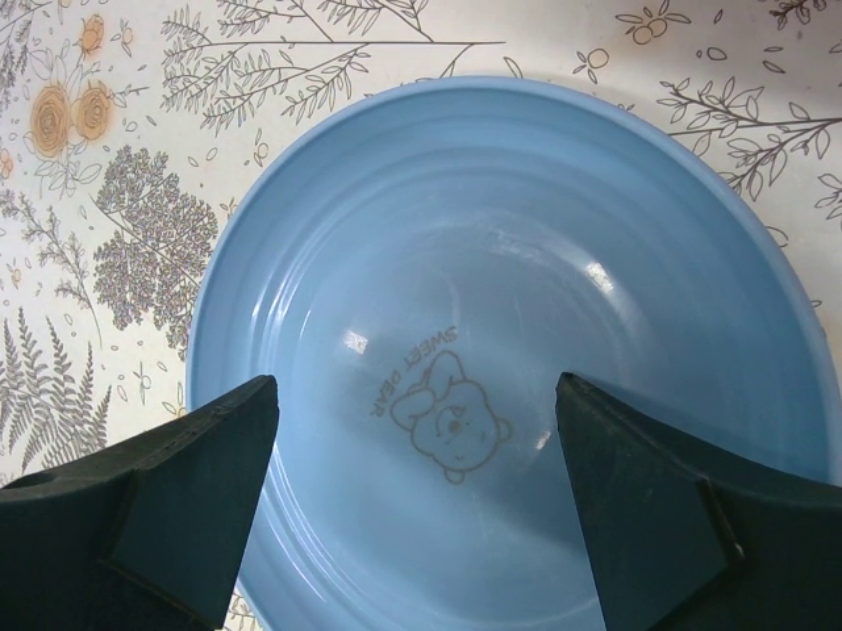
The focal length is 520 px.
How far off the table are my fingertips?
28 millimetres.
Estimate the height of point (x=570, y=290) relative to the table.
0 millimetres.
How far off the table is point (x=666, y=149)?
29 millimetres.
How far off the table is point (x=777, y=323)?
23 millimetres.
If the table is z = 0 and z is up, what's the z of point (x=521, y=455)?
0 millimetres.
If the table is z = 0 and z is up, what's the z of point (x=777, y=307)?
25 millimetres.
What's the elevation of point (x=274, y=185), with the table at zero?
26 millimetres.
